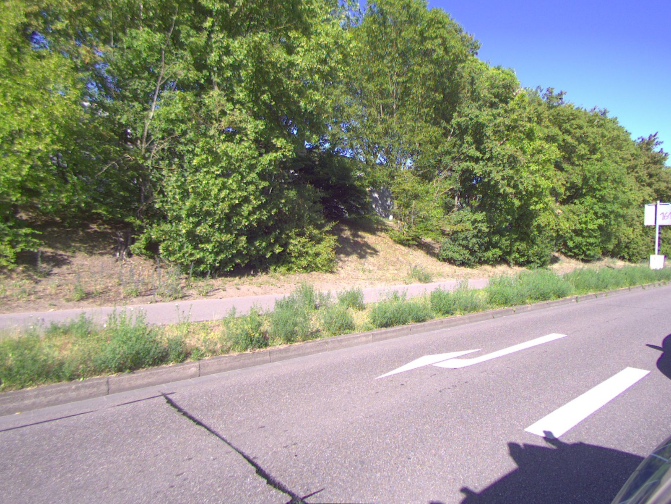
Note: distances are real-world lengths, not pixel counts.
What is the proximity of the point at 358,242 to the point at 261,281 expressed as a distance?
262 inches

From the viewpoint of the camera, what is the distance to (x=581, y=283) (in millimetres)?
14080

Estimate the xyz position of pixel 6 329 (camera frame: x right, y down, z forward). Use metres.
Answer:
(-4.14, 0.94, 5.19)

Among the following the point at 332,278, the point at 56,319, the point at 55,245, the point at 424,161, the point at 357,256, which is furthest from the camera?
the point at 424,161

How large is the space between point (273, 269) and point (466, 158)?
10.2 meters

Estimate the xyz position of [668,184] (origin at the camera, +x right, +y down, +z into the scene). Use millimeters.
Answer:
(29174, -5724, 36896)

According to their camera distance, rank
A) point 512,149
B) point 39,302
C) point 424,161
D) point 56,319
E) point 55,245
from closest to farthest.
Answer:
point 56,319 < point 39,302 < point 55,245 < point 512,149 < point 424,161

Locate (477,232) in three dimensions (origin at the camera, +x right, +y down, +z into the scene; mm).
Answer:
(6056, -789, 17906)

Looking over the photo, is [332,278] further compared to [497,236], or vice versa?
[497,236]

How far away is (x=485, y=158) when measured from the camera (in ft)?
60.6

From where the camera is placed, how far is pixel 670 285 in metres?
19.2

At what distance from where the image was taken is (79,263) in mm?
9421

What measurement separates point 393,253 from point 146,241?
31.1 feet

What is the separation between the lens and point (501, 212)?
60.4ft

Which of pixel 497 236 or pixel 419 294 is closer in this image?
pixel 419 294

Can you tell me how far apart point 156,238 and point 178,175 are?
1804 millimetres

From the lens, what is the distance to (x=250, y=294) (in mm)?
10140

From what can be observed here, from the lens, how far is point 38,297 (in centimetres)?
770

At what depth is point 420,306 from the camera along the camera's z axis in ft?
26.4

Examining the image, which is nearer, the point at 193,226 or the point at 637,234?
the point at 193,226

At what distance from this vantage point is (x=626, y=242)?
1336 inches

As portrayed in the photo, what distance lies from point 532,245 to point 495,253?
303 centimetres

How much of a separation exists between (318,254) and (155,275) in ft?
17.4
